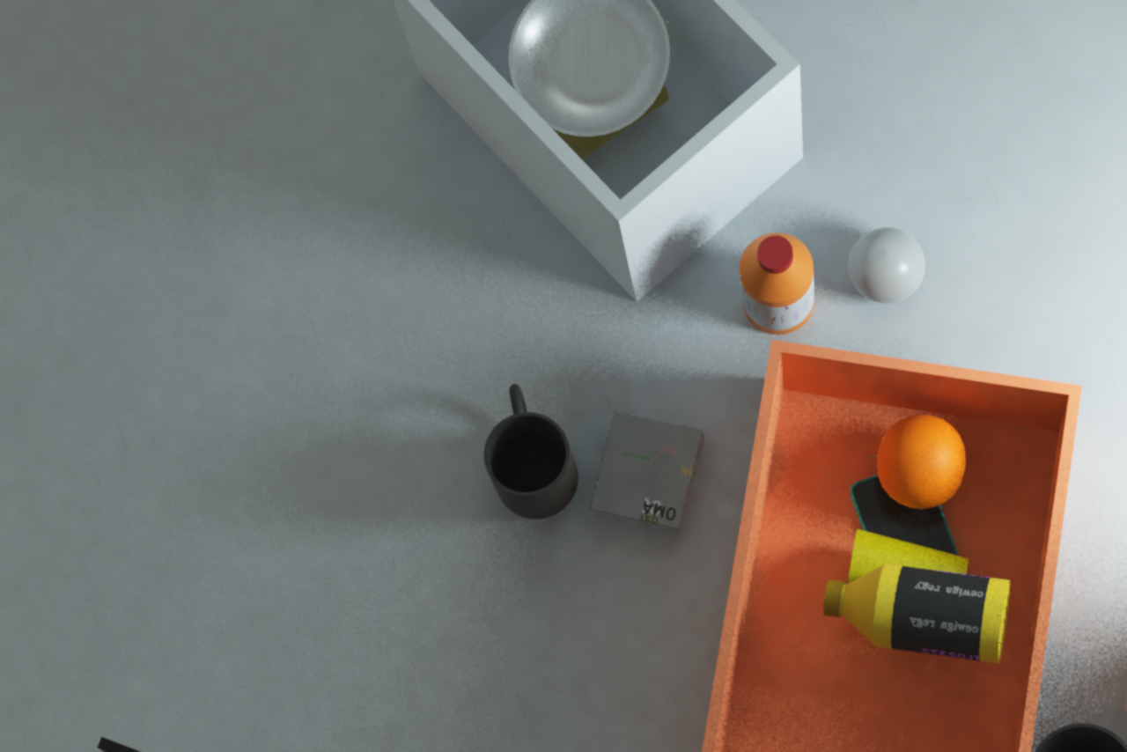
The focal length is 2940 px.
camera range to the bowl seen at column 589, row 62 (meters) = 2.52
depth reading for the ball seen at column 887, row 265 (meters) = 2.53
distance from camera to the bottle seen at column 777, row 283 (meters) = 2.49
